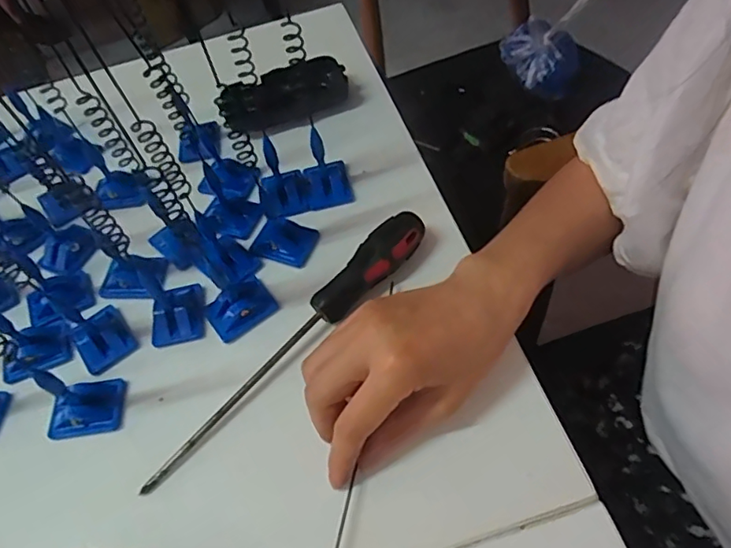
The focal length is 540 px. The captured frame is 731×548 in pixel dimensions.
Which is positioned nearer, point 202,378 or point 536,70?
point 202,378

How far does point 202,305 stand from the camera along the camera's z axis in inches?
14.79

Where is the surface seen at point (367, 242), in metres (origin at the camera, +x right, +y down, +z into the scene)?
(0.001, -0.021, 0.371)

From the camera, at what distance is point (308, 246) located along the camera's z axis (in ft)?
1.301

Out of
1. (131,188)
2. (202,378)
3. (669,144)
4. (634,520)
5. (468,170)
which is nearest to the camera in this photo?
(669,144)

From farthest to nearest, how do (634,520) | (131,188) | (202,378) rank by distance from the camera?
(131,188), (634,520), (202,378)

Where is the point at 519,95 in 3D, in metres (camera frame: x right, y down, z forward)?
(0.256, -0.297, 0.899)

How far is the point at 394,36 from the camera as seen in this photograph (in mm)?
1507

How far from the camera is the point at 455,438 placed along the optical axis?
0.312 m

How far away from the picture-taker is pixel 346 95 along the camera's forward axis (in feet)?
1.604

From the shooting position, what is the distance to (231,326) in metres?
0.366

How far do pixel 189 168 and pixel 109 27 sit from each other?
162.9 cm

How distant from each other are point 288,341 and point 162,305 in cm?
9.6

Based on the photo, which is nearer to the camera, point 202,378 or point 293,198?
point 202,378

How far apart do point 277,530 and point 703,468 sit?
0.239m

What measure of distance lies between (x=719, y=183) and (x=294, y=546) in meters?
0.289

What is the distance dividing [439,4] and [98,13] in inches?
42.50

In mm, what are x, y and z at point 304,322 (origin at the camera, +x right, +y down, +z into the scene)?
(-40, 32, 354)

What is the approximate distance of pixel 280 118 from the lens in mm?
476

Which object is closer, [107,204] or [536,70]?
[107,204]

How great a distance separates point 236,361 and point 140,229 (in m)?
0.152

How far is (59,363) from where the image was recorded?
1.201 ft

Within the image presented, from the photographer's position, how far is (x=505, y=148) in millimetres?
885
